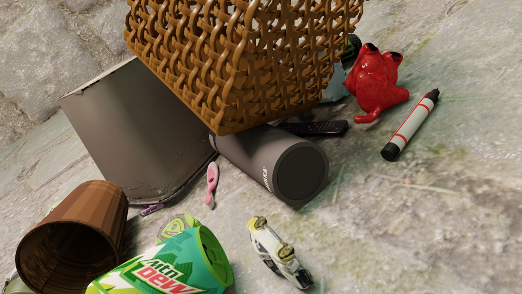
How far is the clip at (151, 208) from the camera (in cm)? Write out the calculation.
Edge pixels: (139, 214), (163, 203)
True span across the view ≈ 4.7 cm
Apparent span = √((163 - 139)² + (214 - 203)²) = 26 px
Focal length ≈ 370 px
Distance = focal length × true span / apparent span = 370 × 4.7 / 26 = 66.9 cm
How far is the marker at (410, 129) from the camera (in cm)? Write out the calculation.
Edge pixels: (437, 88), (384, 158)
True span across the view ≈ 11.6 cm
Apparent span = √((437 - 384)² + (158 - 88)²) = 88 px
Distance = focal length × true span / apparent span = 370 × 11.6 / 88 = 48.8 cm
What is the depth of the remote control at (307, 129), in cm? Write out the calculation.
Edge pixels: (276, 126), (347, 123)
True span across the view ≈ 11.6 cm
Apparent span = √((347 - 276)² + (126 - 123)²) = 71 px
Distance = focal length × true span / apparent span = 370 × 11.6 / 71 = 60.5 cm
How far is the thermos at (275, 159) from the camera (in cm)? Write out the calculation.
Edge pixels: (210, 131), (305, 203)
True span across the view ≈ 18.0 cm
Apparent span = √((305 - 210)² + (203 - 131)²) = 119 px
Distance = focal length × true span / apparent span = 370 × 18.0 / 119 = 56.0 cm
